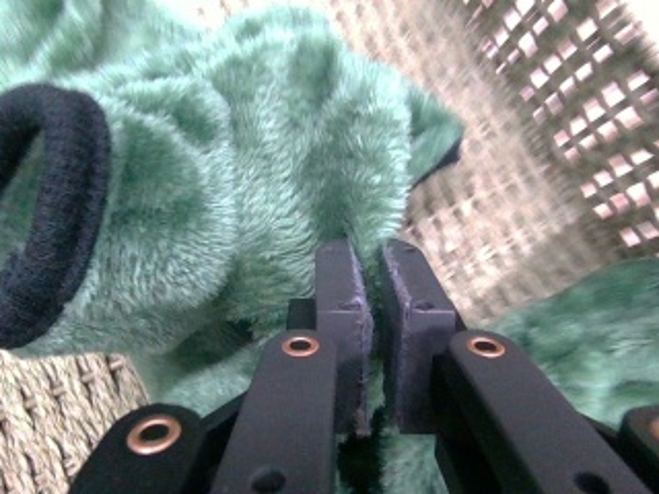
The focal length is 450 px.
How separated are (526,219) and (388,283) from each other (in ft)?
0.38

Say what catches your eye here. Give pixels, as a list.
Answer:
- green fuzzy sock [229,175]

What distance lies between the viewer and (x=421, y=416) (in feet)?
0.27

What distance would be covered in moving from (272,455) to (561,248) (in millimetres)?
168

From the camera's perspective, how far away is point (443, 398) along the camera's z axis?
7.7 centimetres

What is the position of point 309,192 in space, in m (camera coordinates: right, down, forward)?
(-0.005, -0.015, 0.121)

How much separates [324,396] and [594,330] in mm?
135

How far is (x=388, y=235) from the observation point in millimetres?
115

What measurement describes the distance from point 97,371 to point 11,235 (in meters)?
0.09

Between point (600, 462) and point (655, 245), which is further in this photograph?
point (655, 245)

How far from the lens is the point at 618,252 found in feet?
0.58

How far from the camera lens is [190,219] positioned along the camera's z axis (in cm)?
10.7

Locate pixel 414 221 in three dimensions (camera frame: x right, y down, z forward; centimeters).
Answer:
(3.4, -1.0, 18.1)

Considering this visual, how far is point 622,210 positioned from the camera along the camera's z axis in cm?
16.4

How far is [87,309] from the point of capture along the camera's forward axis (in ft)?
0.37

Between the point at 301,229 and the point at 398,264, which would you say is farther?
the point at 301,229

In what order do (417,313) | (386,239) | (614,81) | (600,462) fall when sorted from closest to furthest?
1. (600,462)
2. (417,313)
3. (386,239)
4. (614,81)

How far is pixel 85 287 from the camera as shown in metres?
0.11
